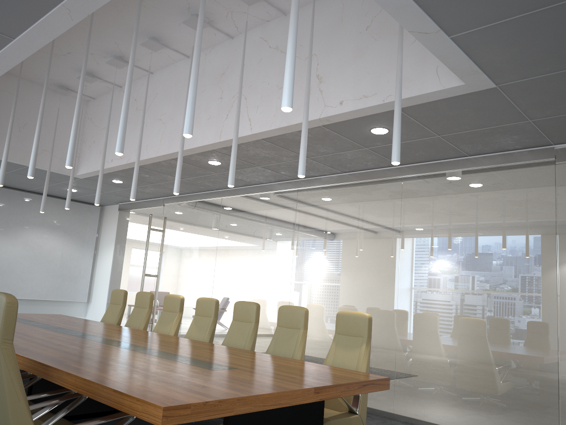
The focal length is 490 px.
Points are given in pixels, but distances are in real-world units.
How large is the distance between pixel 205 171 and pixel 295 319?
3.66 meters

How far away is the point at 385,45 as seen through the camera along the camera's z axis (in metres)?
5.04

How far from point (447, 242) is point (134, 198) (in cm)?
424

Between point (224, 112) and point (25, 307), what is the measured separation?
26.7 ft

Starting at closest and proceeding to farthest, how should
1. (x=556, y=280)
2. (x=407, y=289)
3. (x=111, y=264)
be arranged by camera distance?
(x=556, y=280) < (x=407, y=289) < (x=111, y=264)

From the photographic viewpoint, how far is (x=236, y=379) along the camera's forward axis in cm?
352

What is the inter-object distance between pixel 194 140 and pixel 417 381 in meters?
4.47

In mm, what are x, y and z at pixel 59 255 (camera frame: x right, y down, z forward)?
(-5520, 1058, 12102)

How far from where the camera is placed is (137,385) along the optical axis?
9.95 feet

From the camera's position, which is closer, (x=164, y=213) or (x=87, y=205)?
(x=164, y=213)

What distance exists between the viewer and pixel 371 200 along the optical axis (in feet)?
24.3

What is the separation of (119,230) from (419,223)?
813 centimetres

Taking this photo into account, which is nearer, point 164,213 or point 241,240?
point 241,240

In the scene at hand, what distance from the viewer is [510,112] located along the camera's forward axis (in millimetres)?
4944

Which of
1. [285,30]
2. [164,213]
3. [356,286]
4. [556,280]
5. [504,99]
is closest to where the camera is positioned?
[504,99]

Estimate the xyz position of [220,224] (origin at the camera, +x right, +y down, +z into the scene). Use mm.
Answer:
(-1229, 235, 9686)

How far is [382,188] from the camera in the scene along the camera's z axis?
24.0 feet

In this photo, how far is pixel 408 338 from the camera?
662cm

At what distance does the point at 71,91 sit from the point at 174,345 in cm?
603

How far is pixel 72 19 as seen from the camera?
3800 mm

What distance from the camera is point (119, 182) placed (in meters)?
9.75

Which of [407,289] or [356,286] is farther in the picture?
[356,286]

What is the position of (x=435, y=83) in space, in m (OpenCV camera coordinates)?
(1.43, -1.20, 4.57)
